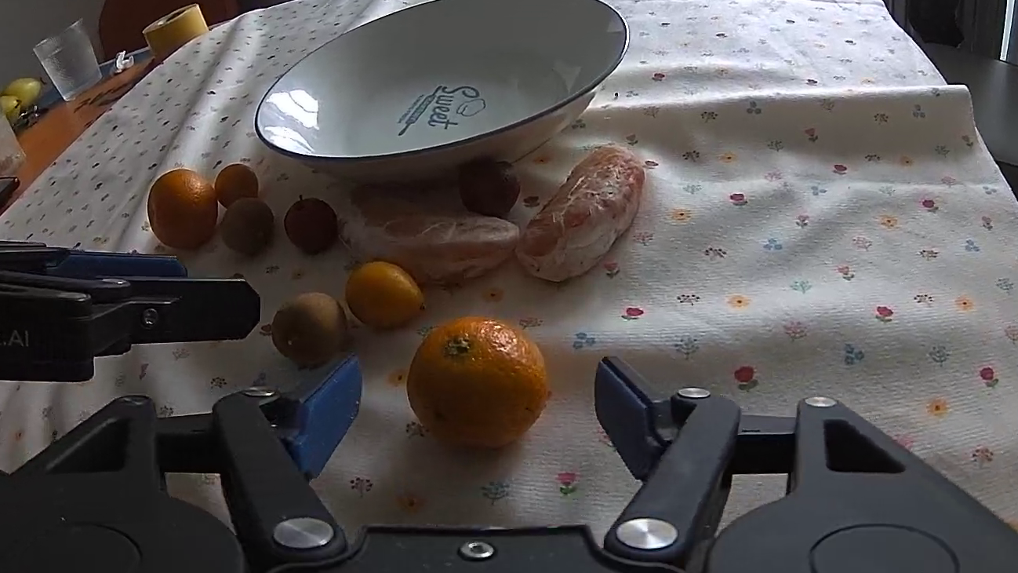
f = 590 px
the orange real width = 4.0 centimeters.
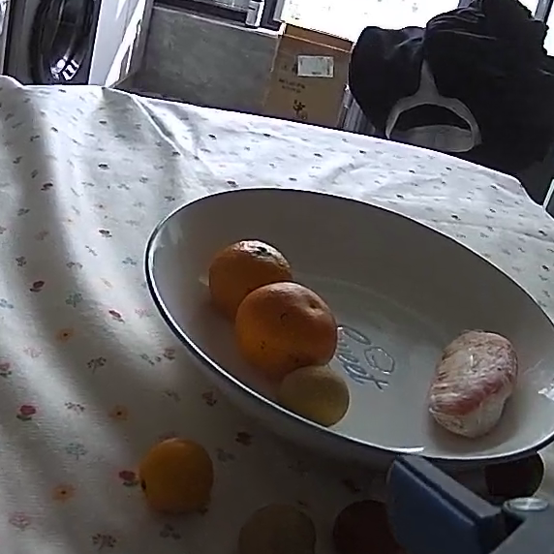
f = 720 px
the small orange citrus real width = 2.6 centimeters.
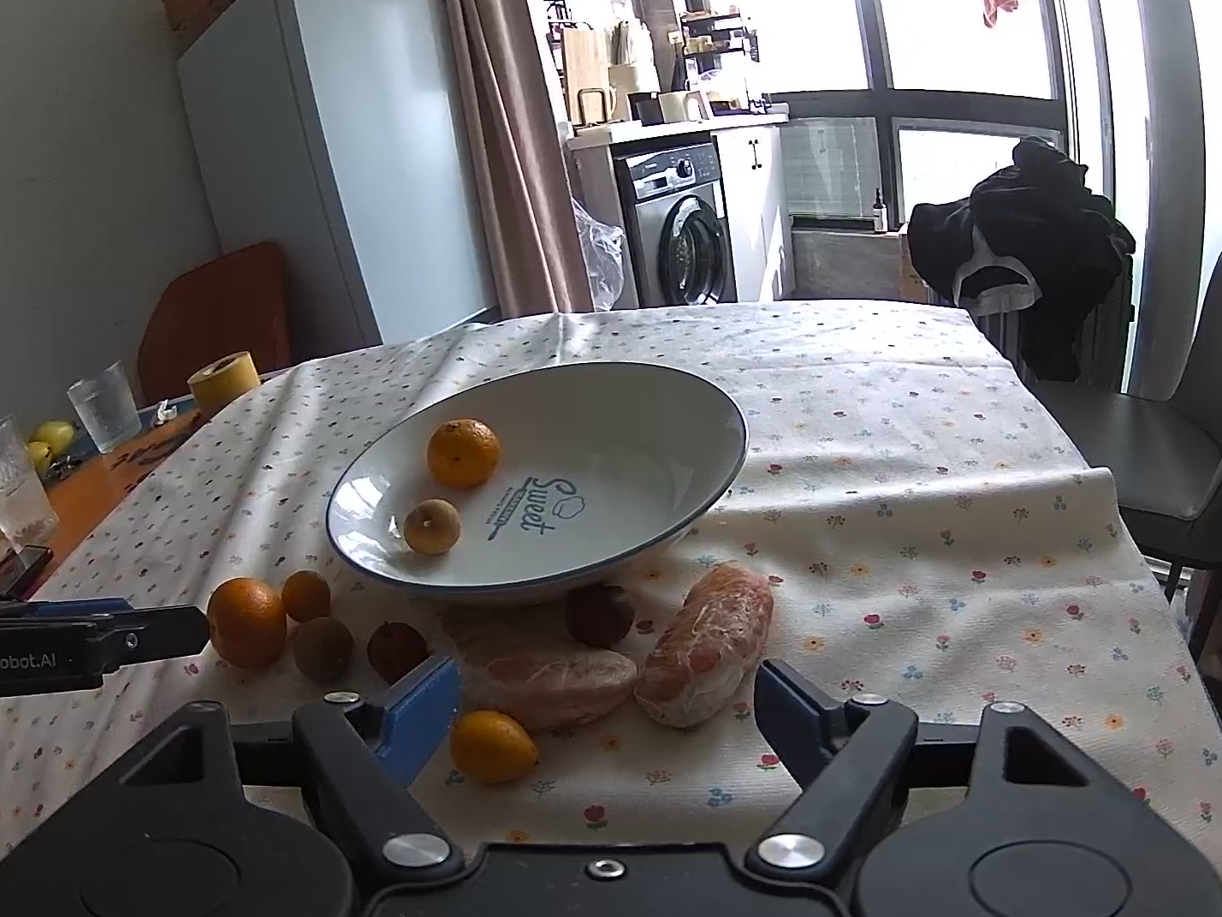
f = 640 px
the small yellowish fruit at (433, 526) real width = 2.9 centimeters.
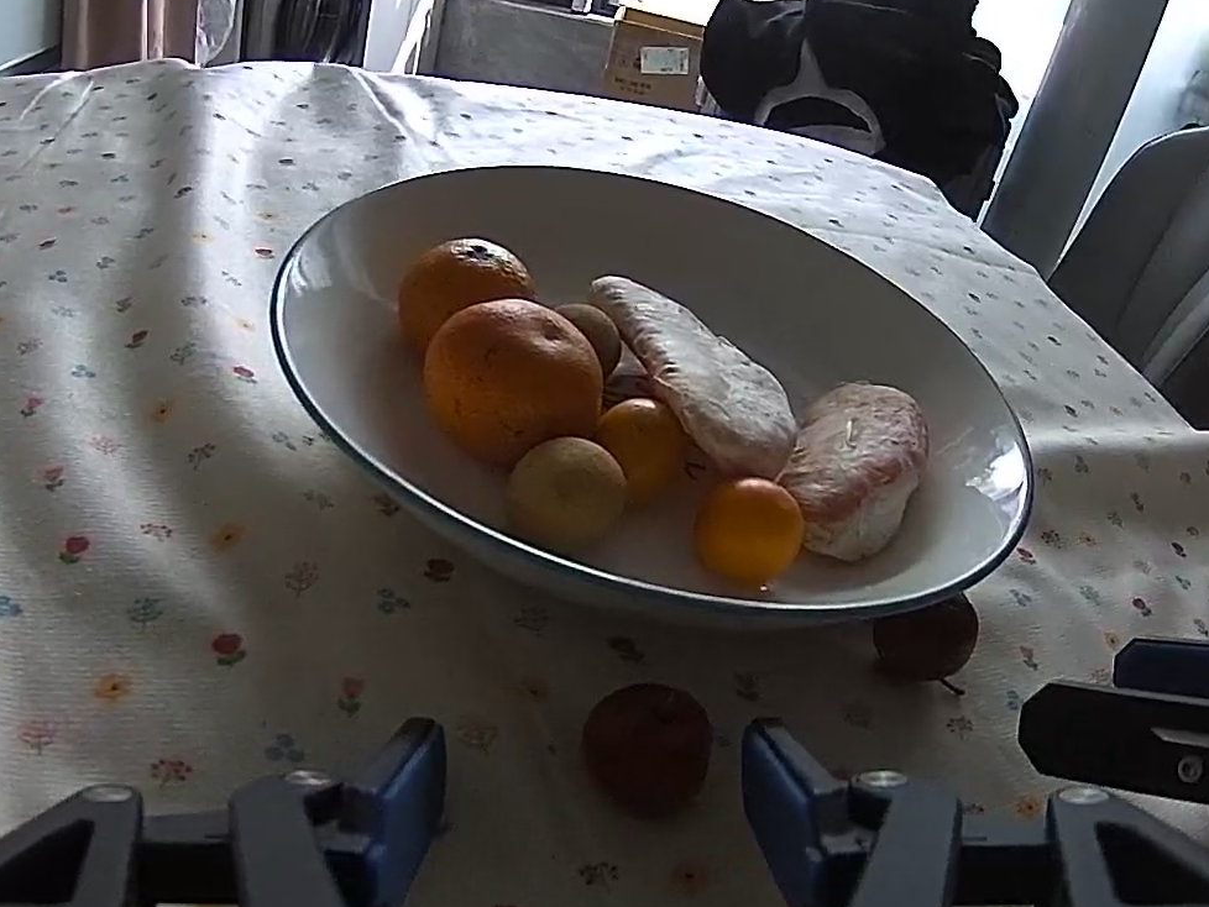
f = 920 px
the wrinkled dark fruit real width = 2.5 centimeters.
